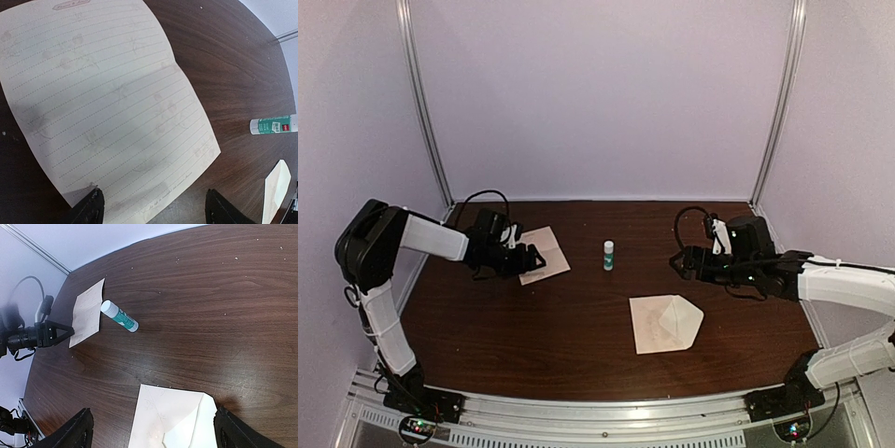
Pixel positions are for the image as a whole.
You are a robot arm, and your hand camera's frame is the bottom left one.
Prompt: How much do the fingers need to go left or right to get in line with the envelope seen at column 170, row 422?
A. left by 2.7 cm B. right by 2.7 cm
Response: B.

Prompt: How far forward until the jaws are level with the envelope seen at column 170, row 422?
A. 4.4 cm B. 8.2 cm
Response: B.

